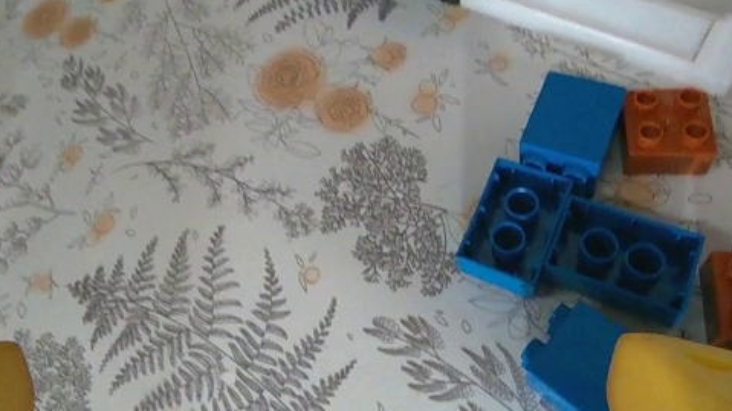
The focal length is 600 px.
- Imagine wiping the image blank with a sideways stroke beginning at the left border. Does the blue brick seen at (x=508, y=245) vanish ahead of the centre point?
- no
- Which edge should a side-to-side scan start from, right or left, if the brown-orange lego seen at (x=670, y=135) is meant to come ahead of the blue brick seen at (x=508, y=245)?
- right
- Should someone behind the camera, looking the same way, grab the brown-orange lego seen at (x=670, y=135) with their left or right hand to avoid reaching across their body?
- right
